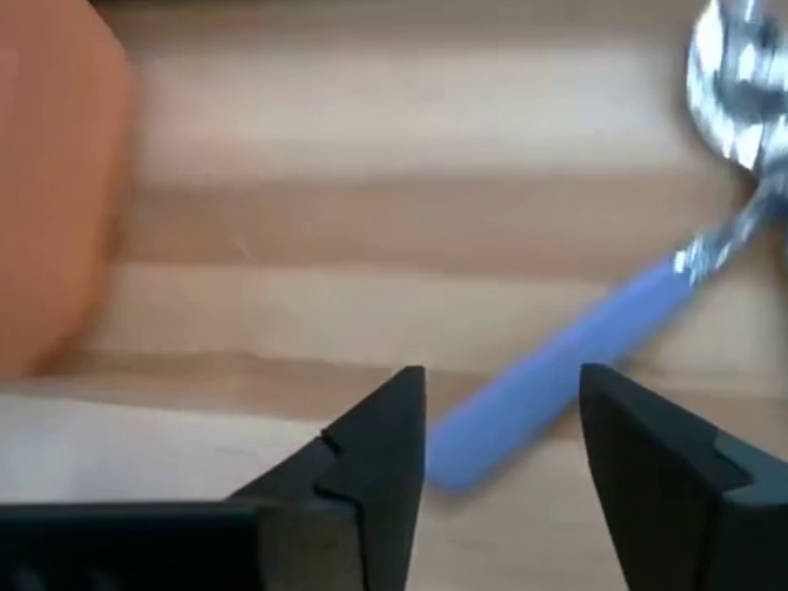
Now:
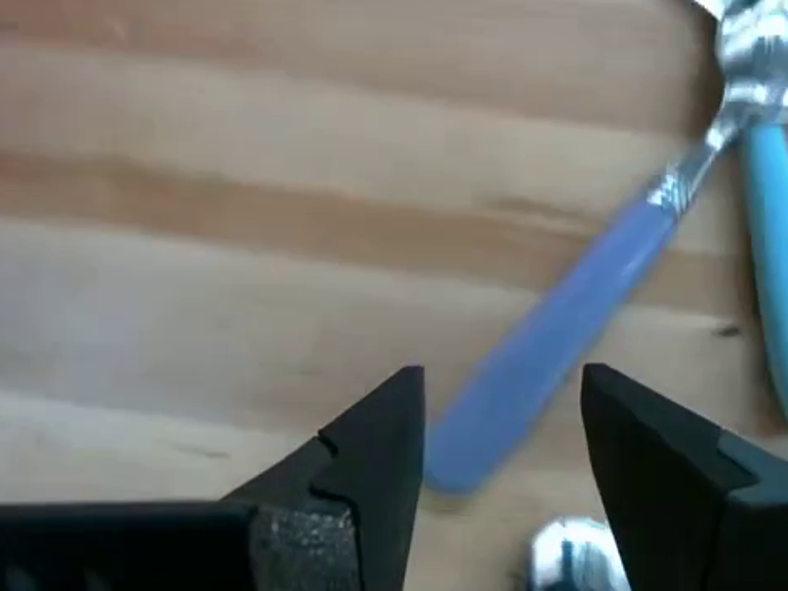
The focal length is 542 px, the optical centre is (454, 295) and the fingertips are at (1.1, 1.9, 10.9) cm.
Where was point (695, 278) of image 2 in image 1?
[768, 421]
